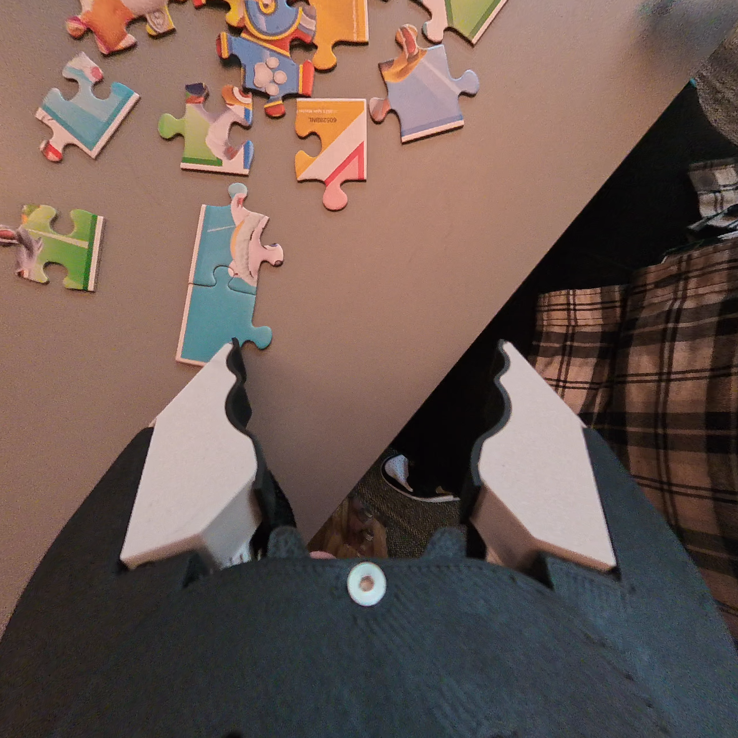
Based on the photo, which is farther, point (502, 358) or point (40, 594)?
point (502, 358)

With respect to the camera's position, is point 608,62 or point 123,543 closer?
point 123,543

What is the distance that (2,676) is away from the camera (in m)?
0.043

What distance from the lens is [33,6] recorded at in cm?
14.6

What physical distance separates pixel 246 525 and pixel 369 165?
0.521 ft

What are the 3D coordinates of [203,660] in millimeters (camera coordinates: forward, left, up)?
(42, 22, -39)

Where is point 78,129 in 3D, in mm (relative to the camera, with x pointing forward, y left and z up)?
(148, 139, 115)

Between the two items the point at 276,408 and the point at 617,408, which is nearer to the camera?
the point at 276,408

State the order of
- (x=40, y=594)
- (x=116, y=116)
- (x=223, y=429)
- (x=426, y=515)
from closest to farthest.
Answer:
(x=40, y=594), (x=223, y=429), (x=116, y=116), (x=426, y=515)

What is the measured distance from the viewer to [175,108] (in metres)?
0.148

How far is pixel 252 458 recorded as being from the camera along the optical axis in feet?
0.244

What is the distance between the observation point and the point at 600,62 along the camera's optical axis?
148 mm

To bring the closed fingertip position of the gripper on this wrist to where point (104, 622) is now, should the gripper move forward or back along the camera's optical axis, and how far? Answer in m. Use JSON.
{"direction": "back", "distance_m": 0.103}

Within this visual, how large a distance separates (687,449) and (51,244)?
373mm

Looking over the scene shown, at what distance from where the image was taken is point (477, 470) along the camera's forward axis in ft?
0.234

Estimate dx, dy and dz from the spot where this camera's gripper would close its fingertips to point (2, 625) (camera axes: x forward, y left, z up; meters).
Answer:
(0.000, 0.180, -0.141)

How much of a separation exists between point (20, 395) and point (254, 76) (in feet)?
0.630

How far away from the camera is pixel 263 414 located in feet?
0.504

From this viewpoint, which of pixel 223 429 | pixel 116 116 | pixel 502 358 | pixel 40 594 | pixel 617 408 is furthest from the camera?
pixel 617 408

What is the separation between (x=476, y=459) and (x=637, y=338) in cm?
24.4

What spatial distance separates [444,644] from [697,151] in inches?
16.74

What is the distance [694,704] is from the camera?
0.041 m

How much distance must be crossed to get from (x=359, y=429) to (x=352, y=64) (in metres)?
0.176

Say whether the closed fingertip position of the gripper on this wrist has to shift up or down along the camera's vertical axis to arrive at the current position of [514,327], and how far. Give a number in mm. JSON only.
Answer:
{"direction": "up", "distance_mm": 22}

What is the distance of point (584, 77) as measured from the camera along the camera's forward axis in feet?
0.488

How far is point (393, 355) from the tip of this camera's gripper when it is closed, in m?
0.015

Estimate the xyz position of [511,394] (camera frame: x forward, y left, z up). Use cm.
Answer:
(9.5, -4.4, -0.8)
